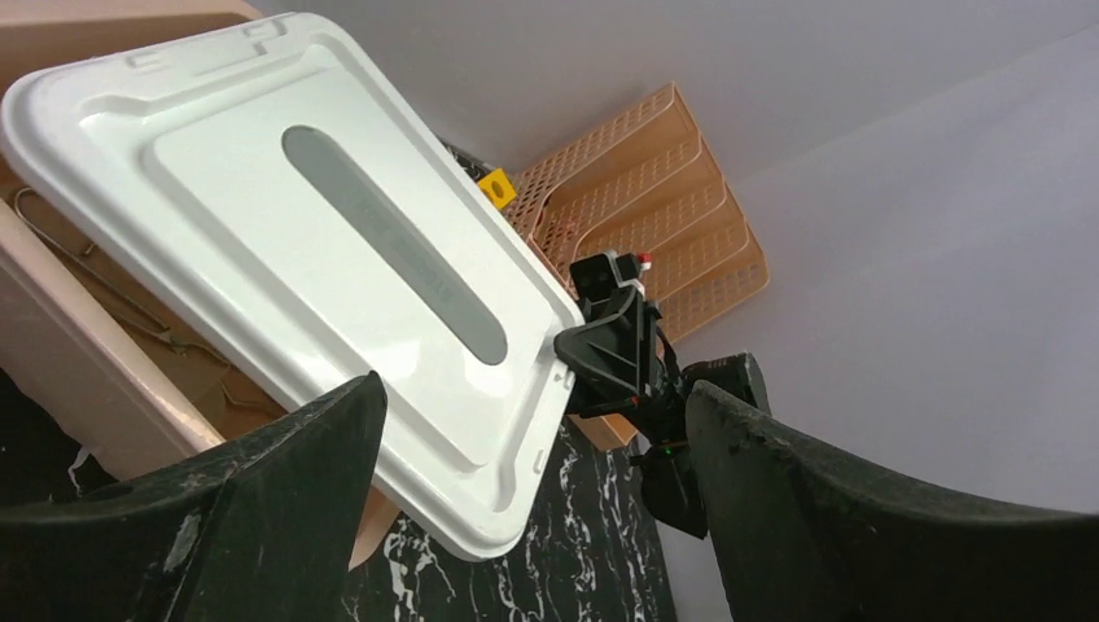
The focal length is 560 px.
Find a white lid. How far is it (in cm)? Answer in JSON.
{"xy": [204, 143], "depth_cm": 23.5}
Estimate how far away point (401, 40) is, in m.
0.640
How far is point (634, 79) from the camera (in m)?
0.773
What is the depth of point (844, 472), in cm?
8.2
